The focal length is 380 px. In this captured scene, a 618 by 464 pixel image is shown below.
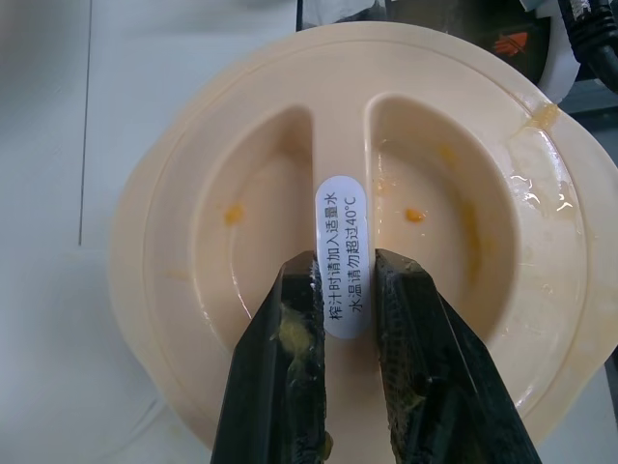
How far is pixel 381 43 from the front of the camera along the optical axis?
11.6cm

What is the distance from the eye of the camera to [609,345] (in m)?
0.090

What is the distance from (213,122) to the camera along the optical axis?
11.7cm

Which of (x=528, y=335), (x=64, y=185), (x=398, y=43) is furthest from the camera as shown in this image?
(x=64, y=185)

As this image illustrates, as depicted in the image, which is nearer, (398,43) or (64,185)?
(398,43)

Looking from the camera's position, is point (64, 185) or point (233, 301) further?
point (64, 185)

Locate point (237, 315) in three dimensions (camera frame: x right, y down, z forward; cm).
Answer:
(-2.0, 2.5, 11.2)

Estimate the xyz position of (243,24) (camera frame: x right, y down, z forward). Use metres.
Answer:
(-0.053, -0.175, 0.318)

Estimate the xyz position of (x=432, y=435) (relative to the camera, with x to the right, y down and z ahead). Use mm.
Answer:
(21, 34, 64)

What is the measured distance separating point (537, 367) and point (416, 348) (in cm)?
5.0

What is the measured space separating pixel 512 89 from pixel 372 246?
0.064m

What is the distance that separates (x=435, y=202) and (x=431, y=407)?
0.069 m

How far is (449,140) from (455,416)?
0.262 ft

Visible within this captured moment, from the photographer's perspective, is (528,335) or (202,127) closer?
(528,335)

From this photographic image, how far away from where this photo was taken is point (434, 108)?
11.1cm

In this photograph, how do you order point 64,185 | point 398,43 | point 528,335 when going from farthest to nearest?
point 64,185, point 398,43, point 528,335

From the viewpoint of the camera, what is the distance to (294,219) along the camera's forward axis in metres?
0.120

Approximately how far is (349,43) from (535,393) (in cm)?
11.1

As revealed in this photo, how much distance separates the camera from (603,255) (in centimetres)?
9.6

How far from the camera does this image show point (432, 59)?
0.114 metres

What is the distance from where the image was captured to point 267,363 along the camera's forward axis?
6.3cm

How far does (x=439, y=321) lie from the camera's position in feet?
0.226

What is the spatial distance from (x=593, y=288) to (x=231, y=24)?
32.4 centimetres
